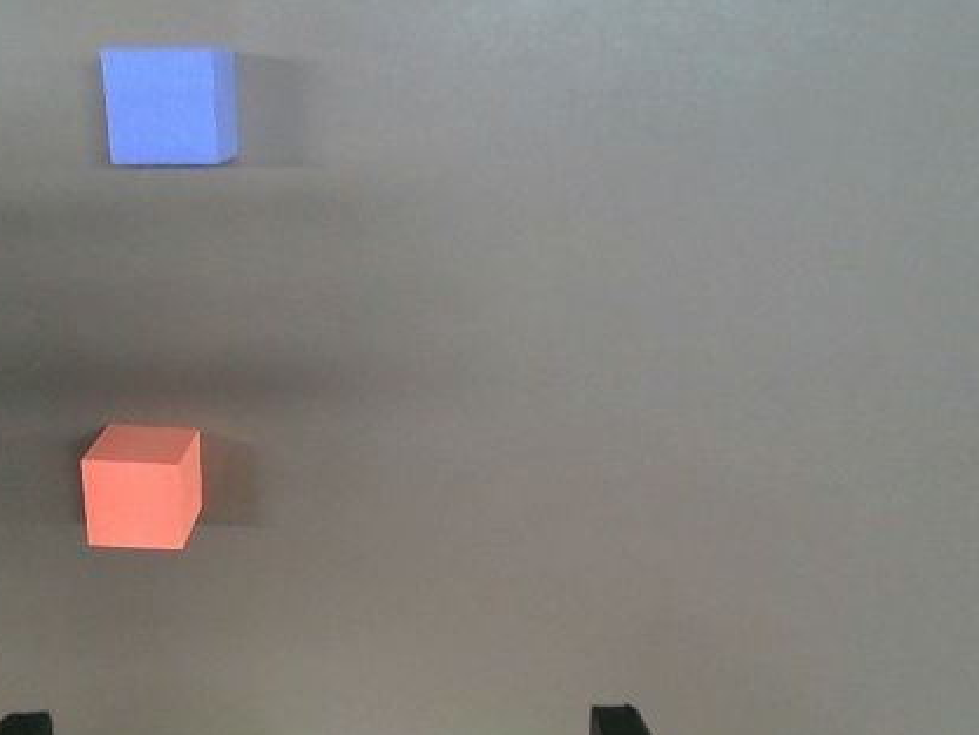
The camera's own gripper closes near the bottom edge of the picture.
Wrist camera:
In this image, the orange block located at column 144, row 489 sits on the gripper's left.
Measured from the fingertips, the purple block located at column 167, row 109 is forty-one centimetres away.
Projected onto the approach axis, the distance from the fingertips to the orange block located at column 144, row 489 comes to forty centimetres.
